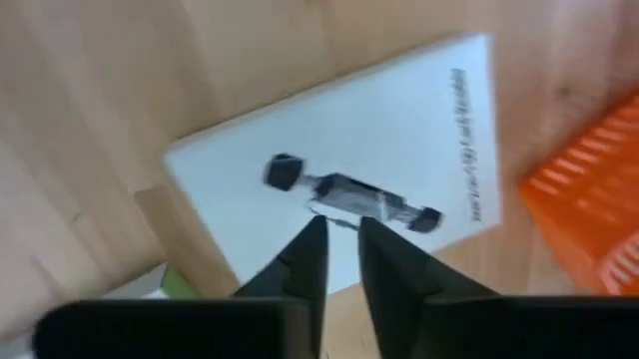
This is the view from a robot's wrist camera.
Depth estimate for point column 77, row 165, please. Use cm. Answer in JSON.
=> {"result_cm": 11.7}
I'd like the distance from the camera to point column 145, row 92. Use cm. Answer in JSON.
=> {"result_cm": 11.1}
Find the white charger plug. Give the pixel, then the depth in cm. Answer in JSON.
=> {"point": null, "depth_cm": null}
